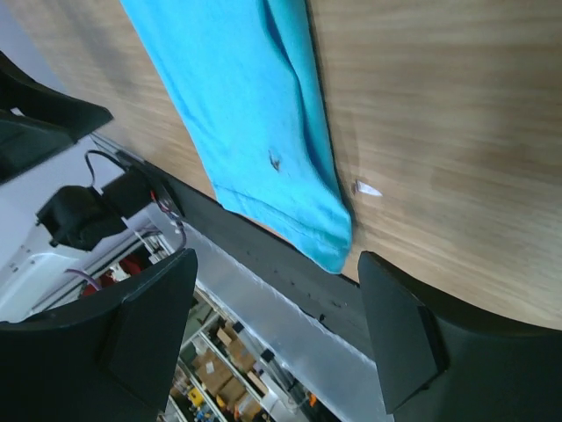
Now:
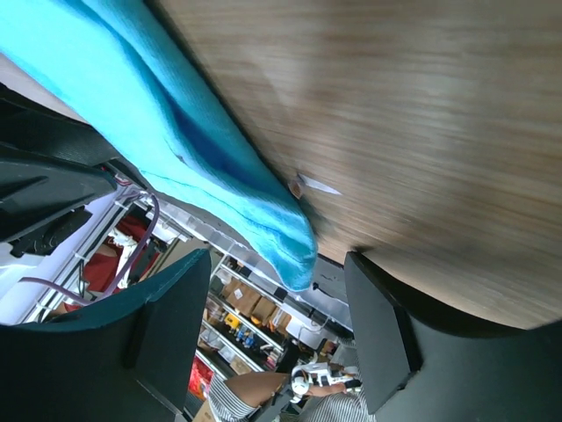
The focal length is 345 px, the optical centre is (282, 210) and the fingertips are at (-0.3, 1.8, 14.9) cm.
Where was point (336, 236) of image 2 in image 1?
[363, 243]
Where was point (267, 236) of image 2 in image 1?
[313, 236]
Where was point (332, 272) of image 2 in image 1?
[344, 297]
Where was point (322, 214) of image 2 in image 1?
[361, 219]
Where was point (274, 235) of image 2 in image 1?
[320, 235]
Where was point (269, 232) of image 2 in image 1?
[315, 233]
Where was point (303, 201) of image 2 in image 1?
[350, 208]
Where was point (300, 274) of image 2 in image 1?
[336, 259]
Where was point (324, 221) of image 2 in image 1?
[359, 226]
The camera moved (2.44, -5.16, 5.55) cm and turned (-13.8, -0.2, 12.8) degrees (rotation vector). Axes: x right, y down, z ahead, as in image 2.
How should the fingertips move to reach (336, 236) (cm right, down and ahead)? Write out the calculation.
In image 1: (363, 243)
Lens distortion: small
With the camera's turn undone = (363, 243) rotated by (13.8, 0.2, -12.8) degrees = (361, 141)
Shift in y = 141 − 236 = -95 px
Pixels from centre = 141 − 210 = -69 px
Depth = (focal length × move down − pixels from centre × move ahead) / shift = (345 × (-5.16) − (-69) × 5.55) / (-95) = (-1780.2 − (-382.95)) / (-95) = -1397.25 / (-95) = 14.7 cm
Right of the camera = (x − centre x) × depth / focal length = (336 − 282) × 14.7 / 345 = 2.3 cm
Down from the camera = (y − centre y) × depth / focal length = (236 − 210) × 14.7 / 345 = 1.1 cm
From the fingertips = (right, down, depth) − fingertips = (2.3, 1.1, 14.7) − (-0.3, 1.8, 14.9) = (2.6, -0.7, -0.2) cm
Between the fingers? maybe
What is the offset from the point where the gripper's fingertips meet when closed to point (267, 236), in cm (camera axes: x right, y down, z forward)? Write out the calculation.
In image 1: (313, 236)
Lens distortion: small
With the camera's turn undone = (313, 236) rotated by (13.8, 0.2, -12.8) degrees = (310, 145)
Shift in y = 145 − 236 = -91 px
Pixels from centre = 145 − 210 = -65 px
Depth = (focal length × move down − pixels from centre × move ahead) / shift = (345 × (-5.16) − (-65) × 5.55) / (-91) = (-1780.2 − (-360.75)) / (-91) = -1419.45 / (-91) = 15.6 cm
Right of the camera = (x − centre x) × depth / focal length = (267 − 282) × 15.6 / 345 = -0.7 cm
Down from the camera = (y − centre y) × depth / focal length = (236 − 210) × 15.6 / 345 = 1.2 cm
From the fingertips = (right, down, depth) − fingertips = (-0.7, 1.2, 15.6) − (-0.3, 1.8, 14.9) = (-0.4, -0.6, 0.7) cm
Between the fingers? maybe
